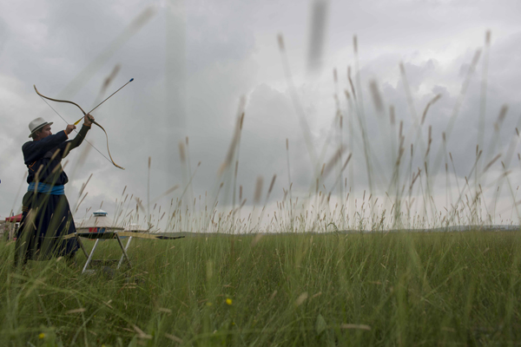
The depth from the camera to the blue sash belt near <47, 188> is 4.52 metres.
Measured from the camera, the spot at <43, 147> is 4.52 metres away.
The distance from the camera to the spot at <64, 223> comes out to 4.69 metres.
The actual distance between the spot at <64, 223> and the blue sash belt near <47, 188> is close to 0.49 metres.
